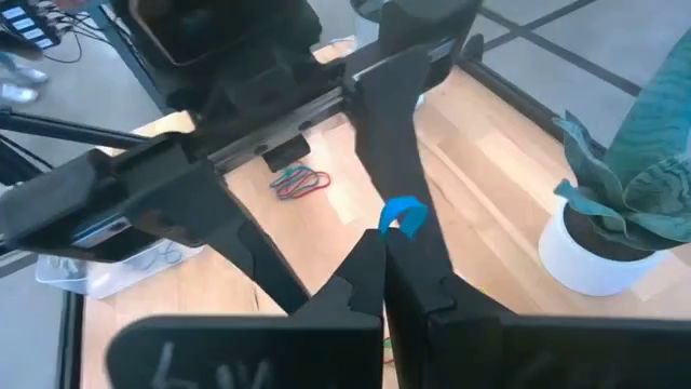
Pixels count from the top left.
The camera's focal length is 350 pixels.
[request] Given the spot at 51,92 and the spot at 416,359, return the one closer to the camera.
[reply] the spot at 416,359
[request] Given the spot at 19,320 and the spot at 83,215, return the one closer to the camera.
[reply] the spot at 83,215
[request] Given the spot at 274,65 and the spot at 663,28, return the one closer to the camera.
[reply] the spot at 274,65
